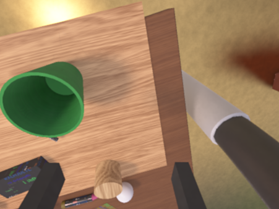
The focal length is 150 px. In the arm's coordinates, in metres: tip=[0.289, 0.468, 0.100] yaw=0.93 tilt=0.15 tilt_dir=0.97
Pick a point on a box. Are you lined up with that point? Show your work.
Box: at (16, 178)
Spot straight below the gripper: (111, 89)
Gap right in the picture ≈ -0.188 m
Gap up in the picture ≈ -0.161 m
Picture right, in the arm's axes = (cos(yaw), sin(yaw)) = (cos(0.93), sin(0.93)) = (0.598, 0.802)
Picture up, in the arm's axes = (-sin(yaw), cos(yaw)) = (-0.802, 0.598)
Move = gap right × picture right + gap up × picture up = -0.188 × (0.598, 0.802) + (-0.161) × (-0.802, 0.598) = (0.017, -0.247) m
New position = tip + move = (0.289, 0.468) + (0.017, -0.247) = (0.306, 0.221) m
Length of the move = √(0.017² + (-0.247)²) = 0.248 m
Lined up (within 0.02 m)? 0.248 ≥ 0.02, so no
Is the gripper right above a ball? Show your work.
Ball: at (125, 192)
Spot straight below the gripper: (111, 89)
Gap right in the picture ≈ 0.018 m
Gap up in the picture ≈ -0.253 m
Picture right, in the arm's axes = (cos(yaw), sin(yaw)) = (cos(0.93), sin(0.93)) = (0.598, 0.802)
Picture up, in the arm's axes = (-sin(yaw), cos(yaw)) = (-0.802, 0.598)
Move = gap right × picture right + gap up × picture up = 0.018 × (0.598, 0.802) + (-0.253) × (-0.802, 0.598) = (0.214, -0.137) m
New position = tip + move = (0.289, 0.468) + (0.214, -0.137) = (0.503, 0.331) m
Length of the move = √(0.214² + (-0.137)²) = 0.254 m
Lined up (within 0.02 m)? 0.254 ≥ 0.02, so no
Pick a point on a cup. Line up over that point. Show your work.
Cup: at (44, 100)
Spot straight below the gripper: (111, 89)
Gap right in the picture ≈ -0.092 m
Gap up in the picture ≈ 0.004 m
Picture right, in the arm's axes = (cos(yaw), sin(yaw)) = (cos(0.93), sin(0.93)) = (0.598, 0.802)
Picture up, in the arm's axes = (-sin(yaw), cos(yaw)) = (-0.802, 0.598)
Move = gap right × picture right + gap up × picture up = -0.092 × (0.598, 0.802) + 0.004 × (-0.802, 0.598) = (-0.058, -0.071) m
New position = tip + move = (0.289, 0.468) + (-0.058, -0.071) = (0.231, 0.397) m
Length of the move = √((-0.058)² + (-0.071)²) = 0.092 m
Already lined up (within 0.02 m)? 0.092 ≥ 0.02, so no
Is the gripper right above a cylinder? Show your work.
Cylinder: at (108, 179)
Spot straight below the gripper: (111, 89)
Gap right in the picture ≈ -0.019 m
Gap up in the picture ≈ -0.170 m
Picture right, in the arm's axes = (cos(yaw), sin(yaw)) = (cos(0.93), sin(0.93)) = (0.598, 0.802)
Picture up, in the arm's axes = (-sin(yaw), cos(yaw)) = (-0.802, 0.598)
Move = gap right × picture right + gap up × picture up = -0.019 × (0.598, 0.802) + (-0.170) × (-0.802, 0.598) = (0.125, -0.117) m
New position = tip + move = (0.289, 0.468) + (0.125, -0.117) = (0.414, 0.351) m
Length of the move = √(0.125² + (-0.117)²) = 0.171 m
Lined up (within 0.02 m)? 0.171 ≥ 0.02, so no
